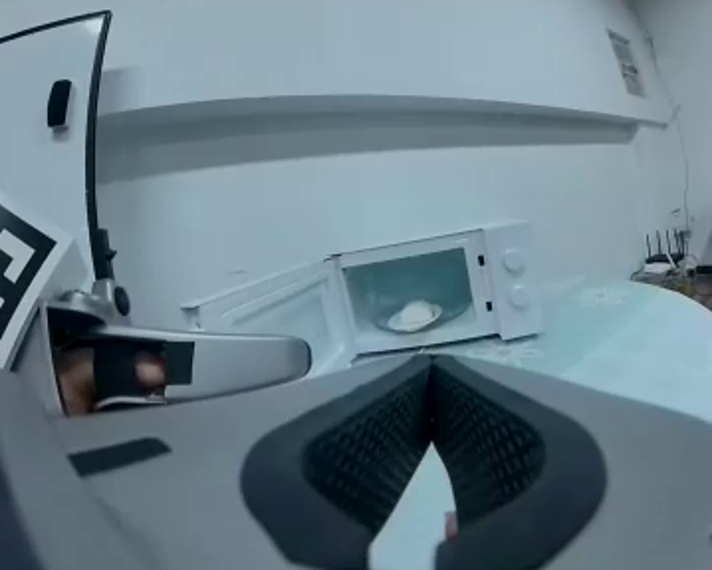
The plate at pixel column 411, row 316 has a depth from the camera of 2.3 ft.
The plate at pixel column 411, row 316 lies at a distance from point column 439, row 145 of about 2.6 ft.
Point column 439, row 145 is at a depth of 3.6 ft.
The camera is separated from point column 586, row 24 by 3.7 ft.
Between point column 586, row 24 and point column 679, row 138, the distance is 5.0 ft.
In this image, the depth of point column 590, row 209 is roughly 4.7 ft.
